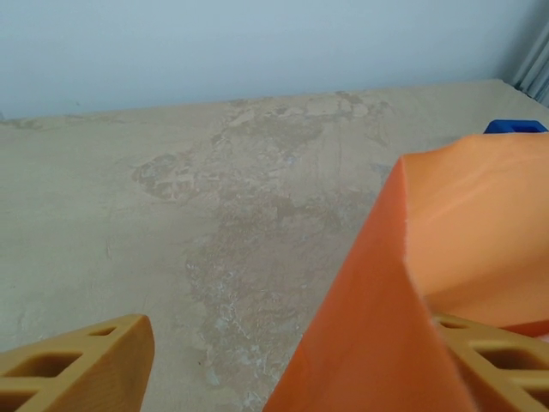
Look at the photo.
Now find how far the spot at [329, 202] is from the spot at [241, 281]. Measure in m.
Approximately 0.133 metres.
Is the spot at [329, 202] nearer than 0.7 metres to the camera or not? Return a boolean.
True
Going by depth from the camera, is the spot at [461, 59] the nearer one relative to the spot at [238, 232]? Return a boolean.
False
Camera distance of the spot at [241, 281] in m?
About 0.280 metres.
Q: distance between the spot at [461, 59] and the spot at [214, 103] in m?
0.499 metres
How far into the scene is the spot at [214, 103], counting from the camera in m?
Maybe 0.485 metres.
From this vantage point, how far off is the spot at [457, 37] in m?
The depth is 0.607 metres.
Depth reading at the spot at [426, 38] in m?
Estimated at 0.587 metres.
